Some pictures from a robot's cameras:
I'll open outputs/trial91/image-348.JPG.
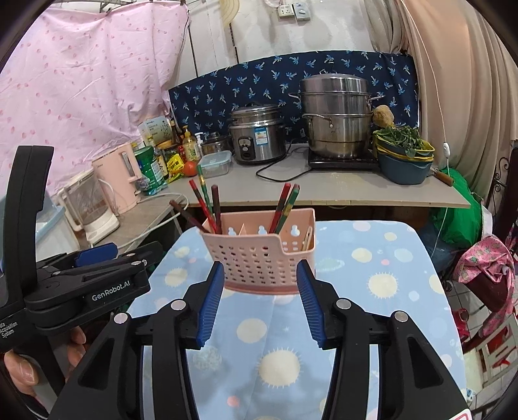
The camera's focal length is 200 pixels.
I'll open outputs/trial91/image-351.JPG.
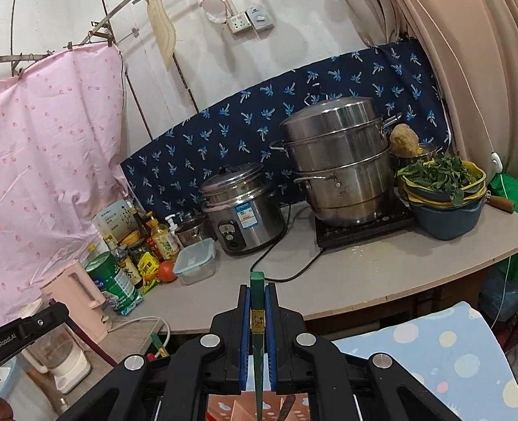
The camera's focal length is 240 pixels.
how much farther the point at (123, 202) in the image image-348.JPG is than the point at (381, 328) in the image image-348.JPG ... 58.0cm
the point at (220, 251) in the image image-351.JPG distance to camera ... 91.8cm
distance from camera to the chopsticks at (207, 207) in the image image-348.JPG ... 35.7cm
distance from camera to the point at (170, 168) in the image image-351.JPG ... 106.2cm
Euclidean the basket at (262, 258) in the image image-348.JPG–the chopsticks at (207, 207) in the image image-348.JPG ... 13.7cm
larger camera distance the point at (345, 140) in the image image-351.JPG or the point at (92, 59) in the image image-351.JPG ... the point at (92, 59) in the image image-351.JPG
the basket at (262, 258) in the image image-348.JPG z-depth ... 31.5cm
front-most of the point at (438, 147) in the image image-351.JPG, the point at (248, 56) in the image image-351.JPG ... the point at (438, 147) in the image image-351.JPG
